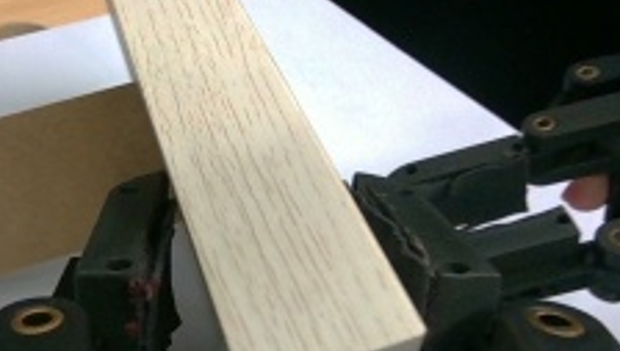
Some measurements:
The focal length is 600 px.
Prompt: What's the camera's distance to pixel (67,122)?
[a] 31.5 cm
[b] 45.8 cm
[c] 21.6 cm
Response: c

Prompt: What's the camera's distance to pixel (358,48)?
[a] 94.5 cm
[b] 50.3 cm
Response: b

Prompt: What's the camera's distance to pixel (588,78)?
[a] 17.9 cm
[b] 31.5 cm
Response: a

Prompt: What's the camera's distance to pixel (444,203)?
[a] 10.9 cm
[b] 17.4 cm
Response: b

Prompt: What's the camera's distance to pixel (9,216)?
[a] 21.2 cm
[b] 13.3 cm
Response: a

